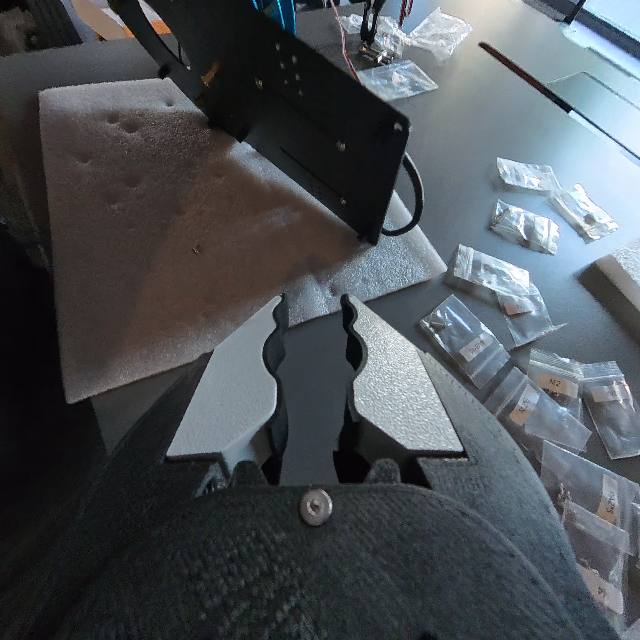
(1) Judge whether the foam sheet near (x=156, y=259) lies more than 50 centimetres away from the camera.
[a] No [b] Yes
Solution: a
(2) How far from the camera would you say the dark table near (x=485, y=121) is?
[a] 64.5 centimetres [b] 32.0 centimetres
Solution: b
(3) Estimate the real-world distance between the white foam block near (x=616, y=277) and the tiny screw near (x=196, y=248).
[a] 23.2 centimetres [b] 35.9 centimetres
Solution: b
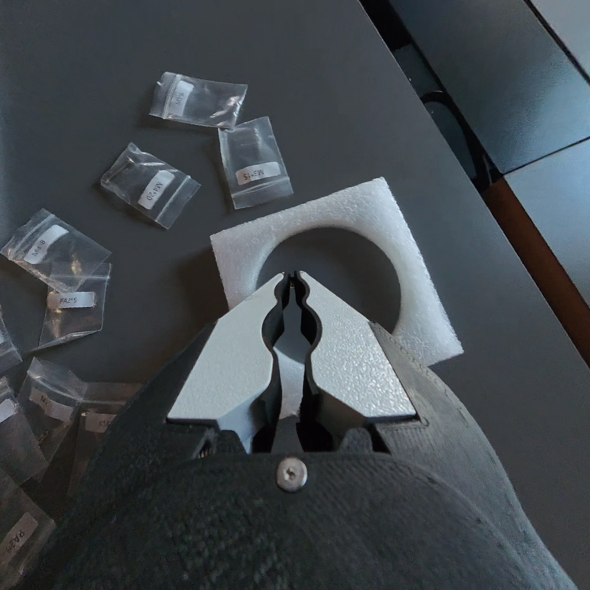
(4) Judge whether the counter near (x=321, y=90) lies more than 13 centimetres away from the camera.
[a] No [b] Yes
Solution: b
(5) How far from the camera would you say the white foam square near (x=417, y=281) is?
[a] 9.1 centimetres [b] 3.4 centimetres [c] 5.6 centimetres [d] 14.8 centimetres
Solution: d
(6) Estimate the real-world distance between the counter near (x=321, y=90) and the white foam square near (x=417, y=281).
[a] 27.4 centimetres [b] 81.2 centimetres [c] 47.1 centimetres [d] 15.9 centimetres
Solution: d
